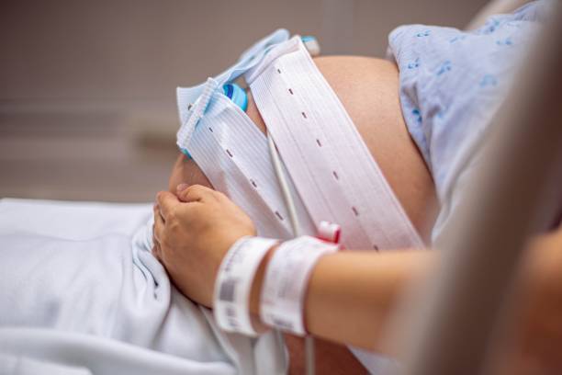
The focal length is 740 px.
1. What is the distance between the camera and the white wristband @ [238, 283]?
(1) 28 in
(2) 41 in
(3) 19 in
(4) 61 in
3
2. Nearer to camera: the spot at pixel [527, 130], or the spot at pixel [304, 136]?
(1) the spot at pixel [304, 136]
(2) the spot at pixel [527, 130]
2
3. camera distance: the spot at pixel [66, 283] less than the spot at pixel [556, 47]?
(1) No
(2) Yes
1
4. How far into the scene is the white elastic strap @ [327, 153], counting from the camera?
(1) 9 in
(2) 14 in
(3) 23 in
3
